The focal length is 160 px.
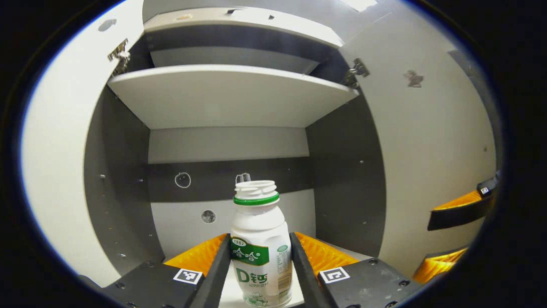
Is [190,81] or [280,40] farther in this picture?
[280,40]

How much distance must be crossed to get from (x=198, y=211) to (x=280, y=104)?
1.230 ft

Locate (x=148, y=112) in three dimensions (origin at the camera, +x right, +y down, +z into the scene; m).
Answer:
(-0.283, -0.111, 0.272)

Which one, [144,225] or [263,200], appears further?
[144,225]

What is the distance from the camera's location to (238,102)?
0.321m

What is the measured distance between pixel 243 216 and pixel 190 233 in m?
0.360

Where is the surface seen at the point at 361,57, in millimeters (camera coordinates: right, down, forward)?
(207, -249, 262)

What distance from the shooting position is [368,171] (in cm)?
30.4

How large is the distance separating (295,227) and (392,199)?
31.8 cm

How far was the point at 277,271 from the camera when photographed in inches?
4.34

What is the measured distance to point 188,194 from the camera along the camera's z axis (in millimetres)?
373

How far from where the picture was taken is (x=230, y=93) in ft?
0.918

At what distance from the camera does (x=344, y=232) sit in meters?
0.354

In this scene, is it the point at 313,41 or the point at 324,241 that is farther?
the point at 324,241

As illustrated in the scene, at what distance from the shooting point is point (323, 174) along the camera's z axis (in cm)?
45.6

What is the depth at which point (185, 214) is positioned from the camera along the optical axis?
35.8 centimetres

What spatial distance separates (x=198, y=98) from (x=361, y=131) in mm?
354

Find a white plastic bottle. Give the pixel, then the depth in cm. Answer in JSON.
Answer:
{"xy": [260, 256], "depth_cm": 10.7}
